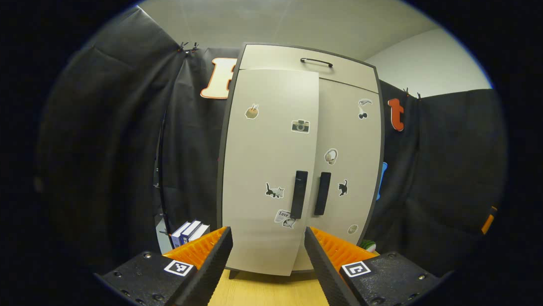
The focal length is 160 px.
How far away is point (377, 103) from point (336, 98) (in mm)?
165

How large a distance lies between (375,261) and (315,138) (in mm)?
378

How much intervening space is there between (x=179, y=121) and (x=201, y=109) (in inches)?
5.59

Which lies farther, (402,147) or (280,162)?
(402,147)

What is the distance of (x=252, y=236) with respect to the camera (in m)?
0.41

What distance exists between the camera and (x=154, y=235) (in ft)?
1.98

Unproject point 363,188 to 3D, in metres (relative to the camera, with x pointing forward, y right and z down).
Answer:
(0.423, 0.288, 0.121)

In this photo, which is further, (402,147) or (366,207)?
(402,147)

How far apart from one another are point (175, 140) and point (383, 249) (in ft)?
5.65

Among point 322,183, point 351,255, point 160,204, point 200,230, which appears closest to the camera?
point 351,255

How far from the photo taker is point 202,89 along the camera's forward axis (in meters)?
0.73

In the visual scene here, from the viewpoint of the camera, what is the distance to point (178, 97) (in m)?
0.72

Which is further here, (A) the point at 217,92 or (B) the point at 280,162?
(A) the point at 217,92

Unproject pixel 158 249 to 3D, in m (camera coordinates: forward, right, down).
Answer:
(0.606, -0.689, 0.652)

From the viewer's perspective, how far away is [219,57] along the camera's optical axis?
740 mm

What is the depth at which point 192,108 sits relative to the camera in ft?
2.46

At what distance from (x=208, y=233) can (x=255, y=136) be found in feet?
1.81

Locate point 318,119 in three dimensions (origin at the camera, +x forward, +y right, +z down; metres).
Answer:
(0.431, 0.133, -0.110)

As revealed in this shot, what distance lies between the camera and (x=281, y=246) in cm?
39.8

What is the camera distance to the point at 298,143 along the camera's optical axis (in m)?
0.42

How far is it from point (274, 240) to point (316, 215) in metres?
0.15

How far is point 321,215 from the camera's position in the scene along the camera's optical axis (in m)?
0.42

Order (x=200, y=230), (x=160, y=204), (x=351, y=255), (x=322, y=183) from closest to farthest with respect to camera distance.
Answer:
(x=351, y=255), (x=322, y=183), (x=200, y=230), (x=160, y=204)
